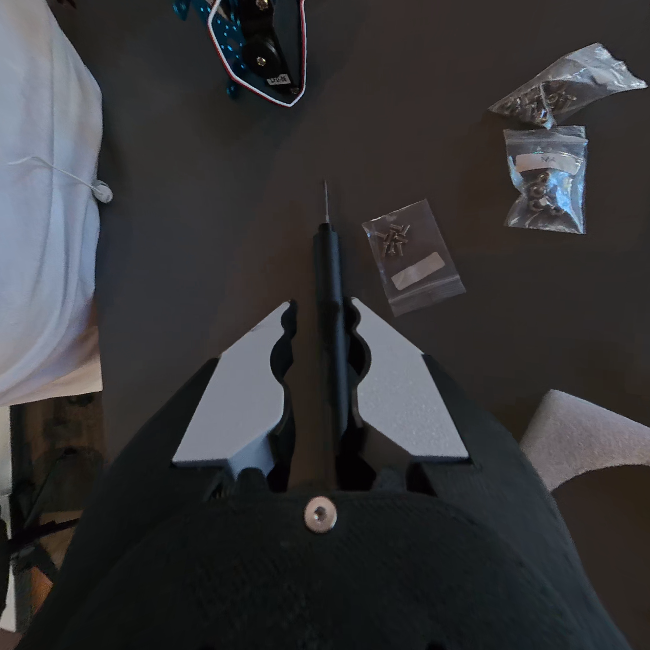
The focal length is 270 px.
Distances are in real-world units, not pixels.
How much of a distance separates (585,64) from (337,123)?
0.438 ft

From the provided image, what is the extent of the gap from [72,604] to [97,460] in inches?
73.16

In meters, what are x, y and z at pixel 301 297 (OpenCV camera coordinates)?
(-0.015, -0.018, 0.177)

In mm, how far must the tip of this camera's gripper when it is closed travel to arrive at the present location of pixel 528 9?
210

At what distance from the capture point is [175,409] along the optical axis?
0.076 meters

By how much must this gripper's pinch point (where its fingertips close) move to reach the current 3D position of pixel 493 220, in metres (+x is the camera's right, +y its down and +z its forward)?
(0.096, -0.046, 0.000)

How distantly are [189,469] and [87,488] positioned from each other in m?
1.942

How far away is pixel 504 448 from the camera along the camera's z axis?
65 mm

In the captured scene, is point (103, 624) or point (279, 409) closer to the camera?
point (103, 624)

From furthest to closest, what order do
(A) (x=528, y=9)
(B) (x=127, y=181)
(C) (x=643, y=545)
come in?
(B) (x=127, y=181), (A) (x=528, y=9), (C) (x=643, y=545)

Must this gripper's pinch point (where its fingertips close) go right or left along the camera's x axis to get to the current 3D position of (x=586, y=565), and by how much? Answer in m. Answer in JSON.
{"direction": "right", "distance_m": 0.125}

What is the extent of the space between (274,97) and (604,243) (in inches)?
8.67

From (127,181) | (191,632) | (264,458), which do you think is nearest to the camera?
(191,632)

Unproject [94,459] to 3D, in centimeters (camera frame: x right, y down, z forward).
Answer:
(-117.2, 68.3, 138.8)

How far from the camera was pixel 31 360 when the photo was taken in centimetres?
20.2

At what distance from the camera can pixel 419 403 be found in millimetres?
77

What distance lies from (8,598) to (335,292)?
2.527 m

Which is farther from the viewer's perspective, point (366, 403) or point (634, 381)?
point (634, 381)

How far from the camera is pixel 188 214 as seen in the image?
0.205 meters

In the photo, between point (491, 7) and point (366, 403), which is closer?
point (366, 403)

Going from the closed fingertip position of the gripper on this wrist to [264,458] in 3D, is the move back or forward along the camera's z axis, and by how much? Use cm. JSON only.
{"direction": "back", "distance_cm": 8.3}

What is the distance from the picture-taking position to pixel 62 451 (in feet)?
4.724

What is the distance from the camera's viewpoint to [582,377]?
0.136 metres

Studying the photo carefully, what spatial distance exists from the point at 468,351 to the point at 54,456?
2.119 meters

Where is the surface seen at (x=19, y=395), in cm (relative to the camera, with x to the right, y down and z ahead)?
(-25.5, 5.9, 22.8)

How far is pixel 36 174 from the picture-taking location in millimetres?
180

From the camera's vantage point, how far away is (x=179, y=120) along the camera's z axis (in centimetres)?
21.6
